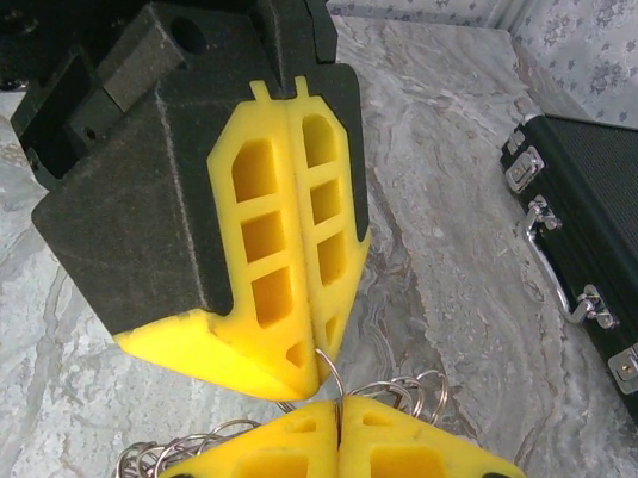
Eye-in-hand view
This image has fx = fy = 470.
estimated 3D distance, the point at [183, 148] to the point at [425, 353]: 29 centimeters
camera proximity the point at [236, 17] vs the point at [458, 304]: the point at [236, 17]
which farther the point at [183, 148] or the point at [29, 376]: the point at [29, 376]
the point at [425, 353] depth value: 32 centimeters
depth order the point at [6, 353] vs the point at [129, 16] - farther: the point at [6, 353]
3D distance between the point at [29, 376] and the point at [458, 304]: 29 centimeters
